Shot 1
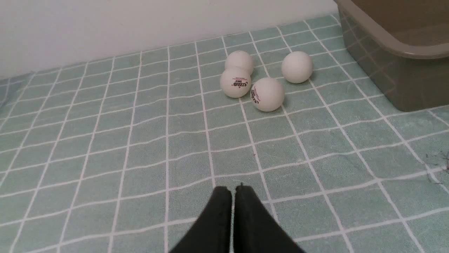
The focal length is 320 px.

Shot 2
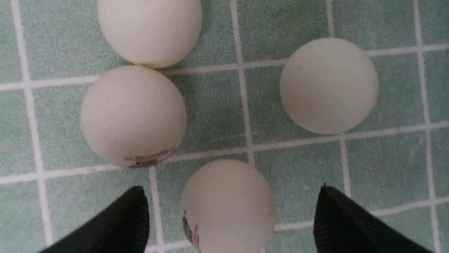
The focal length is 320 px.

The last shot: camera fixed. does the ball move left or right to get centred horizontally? left
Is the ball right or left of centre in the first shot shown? right
